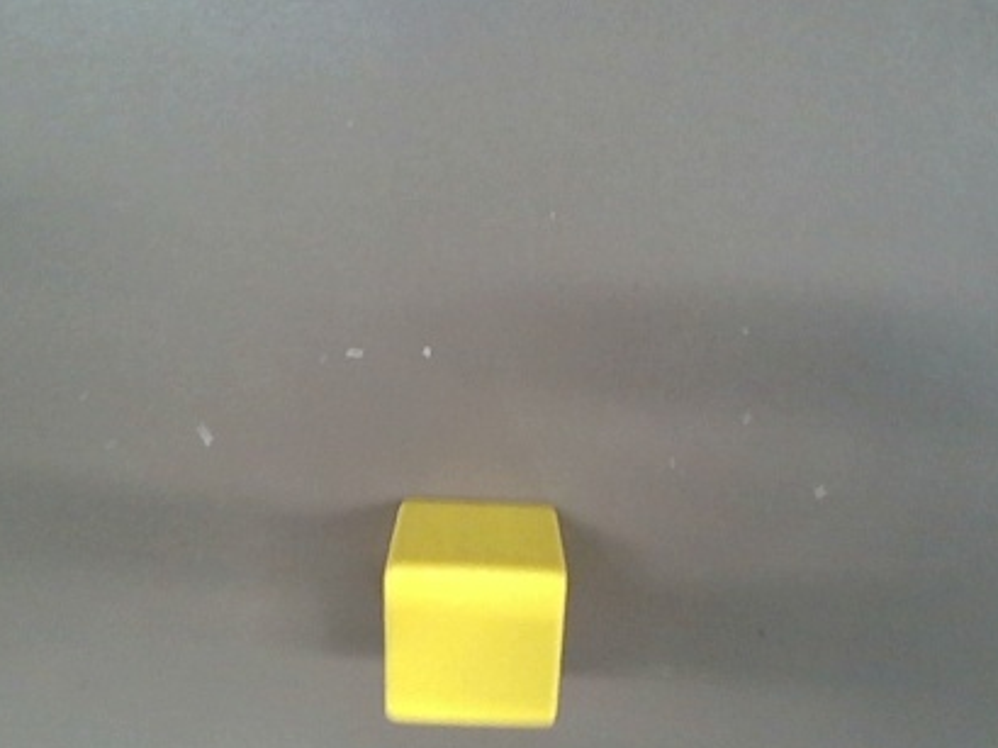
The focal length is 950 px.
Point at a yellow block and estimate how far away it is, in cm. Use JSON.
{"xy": [475, 568], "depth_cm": 26.1}
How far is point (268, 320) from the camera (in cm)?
28.0
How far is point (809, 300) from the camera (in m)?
0.278
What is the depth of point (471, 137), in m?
0.261
